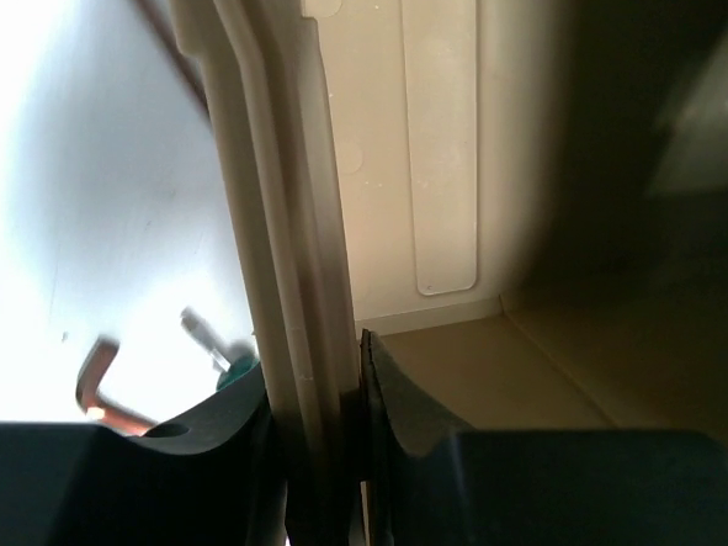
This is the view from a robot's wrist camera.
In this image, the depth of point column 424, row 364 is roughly 9.9 in.
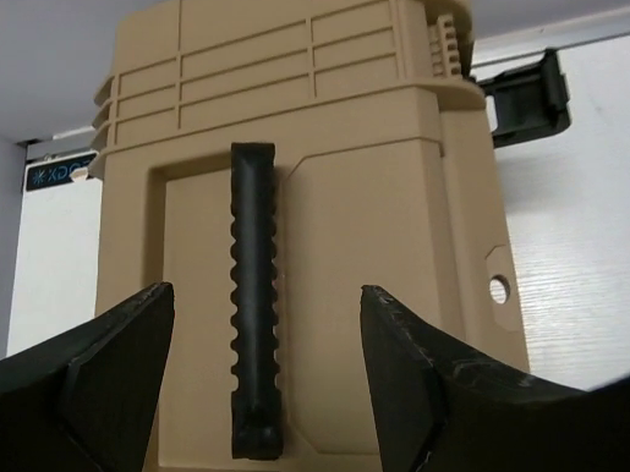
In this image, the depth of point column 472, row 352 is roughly 3.7 in.
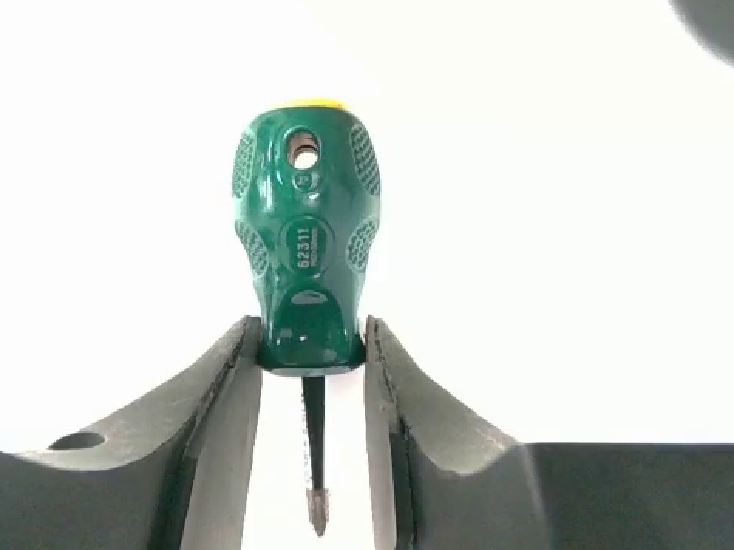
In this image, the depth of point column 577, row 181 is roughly 6.3 in.
